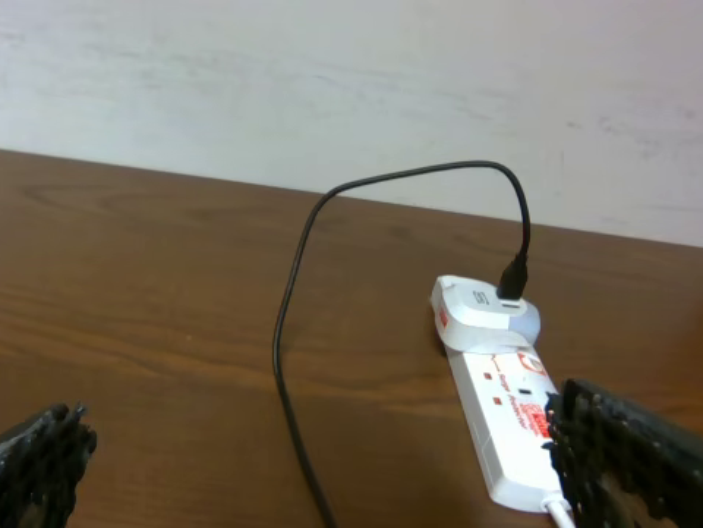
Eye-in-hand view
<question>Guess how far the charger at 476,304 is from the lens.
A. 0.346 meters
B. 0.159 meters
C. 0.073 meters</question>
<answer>A. 0.346 meters</answer>
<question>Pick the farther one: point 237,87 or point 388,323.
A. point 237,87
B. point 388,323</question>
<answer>A. point 237,87</answer>
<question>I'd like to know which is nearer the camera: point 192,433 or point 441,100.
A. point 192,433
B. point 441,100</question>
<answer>A. point 192,433</answer>
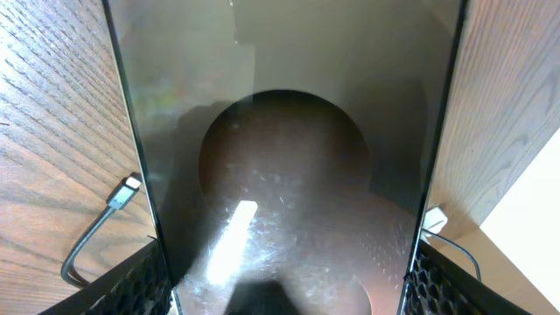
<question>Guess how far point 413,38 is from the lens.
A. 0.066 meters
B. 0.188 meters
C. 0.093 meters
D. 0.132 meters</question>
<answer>A. 0.066 meters</answer>
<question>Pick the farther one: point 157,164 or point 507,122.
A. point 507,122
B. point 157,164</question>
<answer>A. point 507,122</answer>
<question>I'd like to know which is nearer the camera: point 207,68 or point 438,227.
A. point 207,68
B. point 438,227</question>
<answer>A. point 207,68</answer>
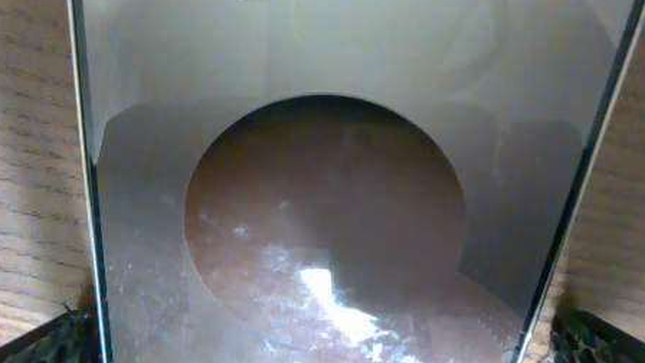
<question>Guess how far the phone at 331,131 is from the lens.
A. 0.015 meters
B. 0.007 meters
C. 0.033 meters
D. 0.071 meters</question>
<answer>D. 0.071 meters</answer>
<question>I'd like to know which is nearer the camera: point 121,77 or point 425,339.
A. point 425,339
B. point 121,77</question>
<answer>B. point 121,77</answer>
